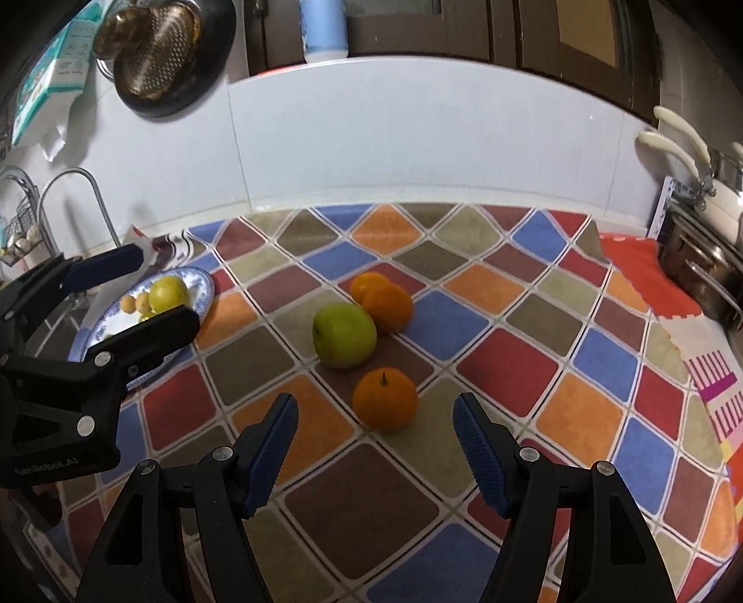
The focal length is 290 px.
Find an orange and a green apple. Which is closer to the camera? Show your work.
Orange: at (385, 398), depth ≈ 16.3 cm
Green apple: at (344, 333), depth ≈ 19.4 cm
Depths: 16.3 < 19.4
Closer to the camera: orange
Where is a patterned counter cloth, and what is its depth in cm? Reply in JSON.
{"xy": [524, 319], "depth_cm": 24.8}
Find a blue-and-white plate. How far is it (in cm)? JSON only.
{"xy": [202, 304], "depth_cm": 27.3}
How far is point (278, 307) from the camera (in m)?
0.28
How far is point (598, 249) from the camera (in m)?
0.33
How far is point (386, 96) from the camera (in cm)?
27.8
